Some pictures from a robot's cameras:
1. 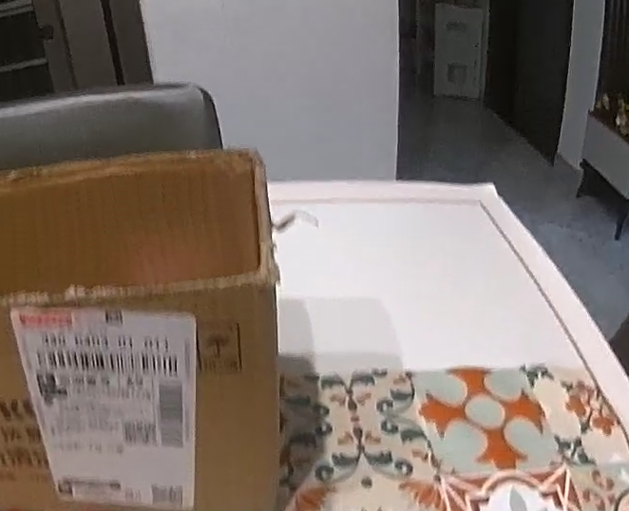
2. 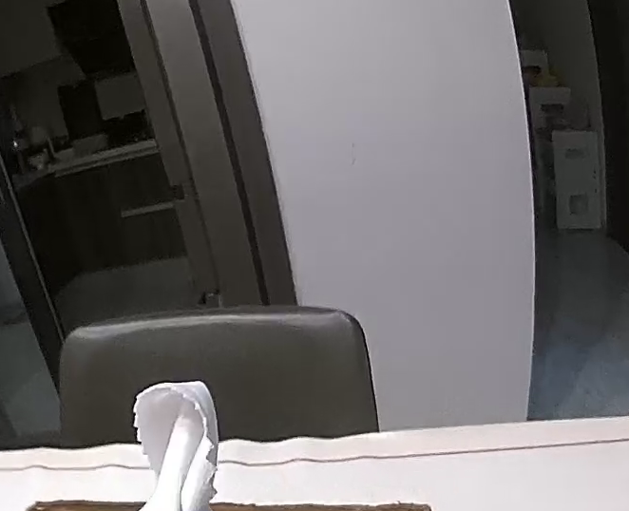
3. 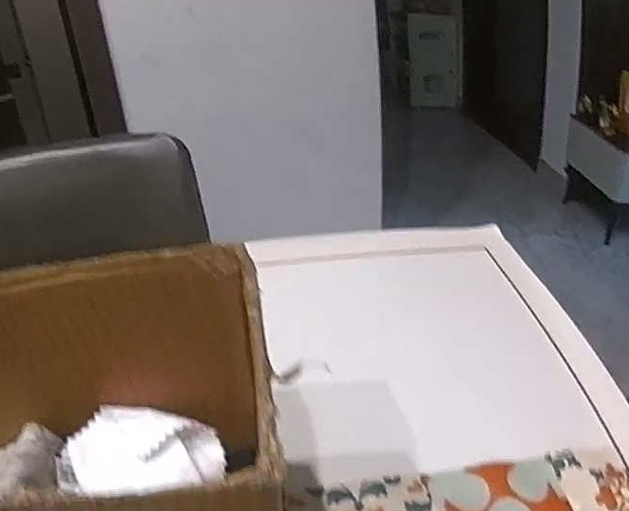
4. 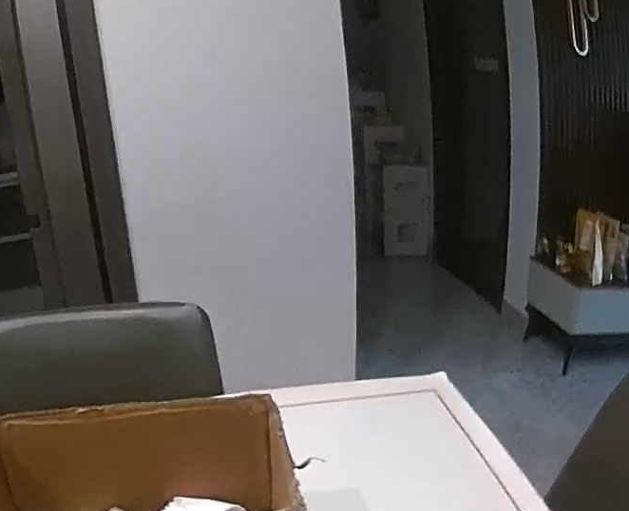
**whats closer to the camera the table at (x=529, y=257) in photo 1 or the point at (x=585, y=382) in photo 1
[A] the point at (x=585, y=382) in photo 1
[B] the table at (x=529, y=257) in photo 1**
A

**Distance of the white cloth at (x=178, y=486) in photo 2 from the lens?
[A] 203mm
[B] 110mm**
B

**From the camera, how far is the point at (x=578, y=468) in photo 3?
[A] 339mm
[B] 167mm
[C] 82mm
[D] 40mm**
A

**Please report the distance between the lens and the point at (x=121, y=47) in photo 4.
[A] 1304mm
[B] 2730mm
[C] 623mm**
A

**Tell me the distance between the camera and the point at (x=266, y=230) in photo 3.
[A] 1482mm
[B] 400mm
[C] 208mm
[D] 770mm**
A

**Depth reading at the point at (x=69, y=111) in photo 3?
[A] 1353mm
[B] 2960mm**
A

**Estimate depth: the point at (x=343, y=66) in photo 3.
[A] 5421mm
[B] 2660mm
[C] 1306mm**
C

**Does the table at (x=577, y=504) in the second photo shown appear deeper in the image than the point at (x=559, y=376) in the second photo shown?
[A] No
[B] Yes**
A

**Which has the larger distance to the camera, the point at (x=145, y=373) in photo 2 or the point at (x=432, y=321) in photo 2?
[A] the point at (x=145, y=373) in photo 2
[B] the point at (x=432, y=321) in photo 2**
B

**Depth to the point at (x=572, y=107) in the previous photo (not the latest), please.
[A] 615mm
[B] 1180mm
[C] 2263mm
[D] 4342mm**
C

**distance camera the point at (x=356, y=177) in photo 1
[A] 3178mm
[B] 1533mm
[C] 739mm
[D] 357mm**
B

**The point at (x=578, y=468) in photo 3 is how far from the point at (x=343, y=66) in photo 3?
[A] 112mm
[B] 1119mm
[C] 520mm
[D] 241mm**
B

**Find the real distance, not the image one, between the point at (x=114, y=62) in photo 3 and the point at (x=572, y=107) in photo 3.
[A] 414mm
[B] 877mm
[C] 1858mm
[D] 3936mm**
C

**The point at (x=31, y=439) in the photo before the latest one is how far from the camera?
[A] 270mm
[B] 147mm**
A

